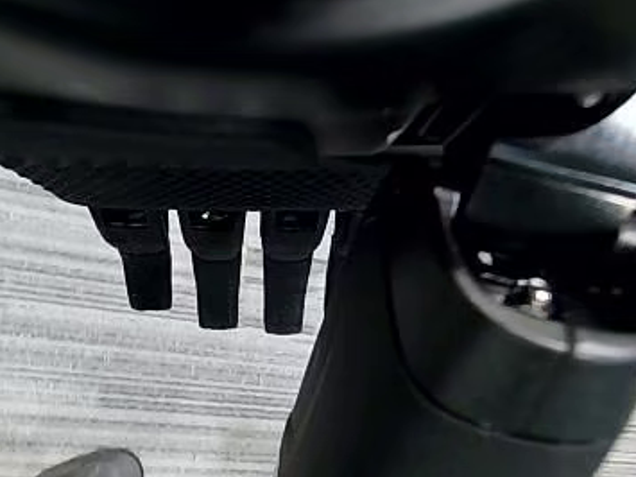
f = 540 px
the surface at (210, 162) depth ... 2.4 in
range to the surface at (567, 11) ... 1.8 in
the surface at (29, 11) depth value ... 1.8 in
the surface at (244, 463) camera distance ... 21.9 in
greater camera distance (the surface at (137, 199), the surface at (221, 363)) ... The surface at (221, 363)
depth of the surface at (76, 368) ... 20.4 in
